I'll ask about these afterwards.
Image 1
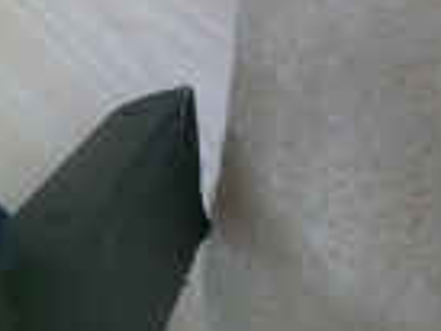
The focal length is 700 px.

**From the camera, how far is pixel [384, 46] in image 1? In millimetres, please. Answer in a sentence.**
In camera coordinates, pixel [384, 46] in image 1 has a depth of 65 millimetres.

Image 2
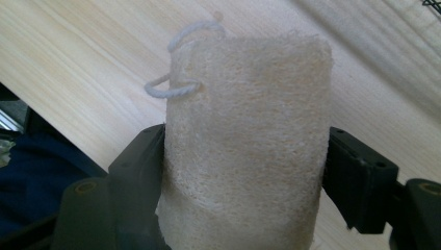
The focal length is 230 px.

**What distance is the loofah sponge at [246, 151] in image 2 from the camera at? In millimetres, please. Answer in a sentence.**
From the lens, the loofah sponge at [246, 151] in image 2 is about 67 millimetres away.

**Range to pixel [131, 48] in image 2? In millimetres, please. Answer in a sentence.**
Pixel [131, 48] in image 2 lies at roughly 154 millimetres from the camera.

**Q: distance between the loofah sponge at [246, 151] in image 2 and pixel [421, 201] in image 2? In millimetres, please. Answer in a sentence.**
The distance from the loofah sponge at [246, 151] in image 2 to pixel [421, 201] in image 2 is 46 millimetres.

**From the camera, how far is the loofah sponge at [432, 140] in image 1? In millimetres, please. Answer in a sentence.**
Seen from the camera, the loofah sponge at [432, 140] in image 1 lies at a depth of 66 millimetres.

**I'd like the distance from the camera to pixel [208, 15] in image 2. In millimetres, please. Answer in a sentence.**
The photo places pixel [208, 15] in image 2 at a depth of 135 millimetres.

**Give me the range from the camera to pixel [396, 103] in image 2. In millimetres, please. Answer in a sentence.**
The camera is separated from pixel [396, 103] in image 2 by 123 millimetres.

